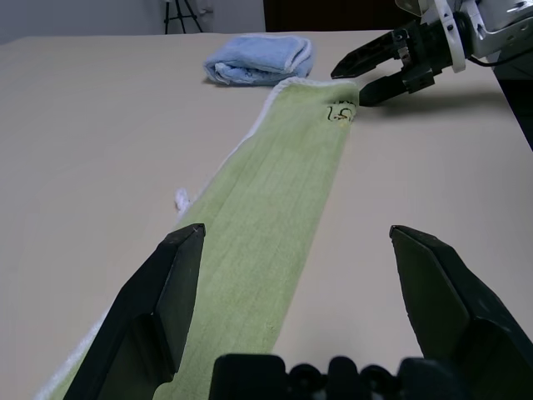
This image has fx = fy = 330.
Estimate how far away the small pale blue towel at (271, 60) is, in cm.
52.3
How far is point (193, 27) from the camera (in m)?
2.460
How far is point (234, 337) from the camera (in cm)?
20.9
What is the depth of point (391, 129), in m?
0.385
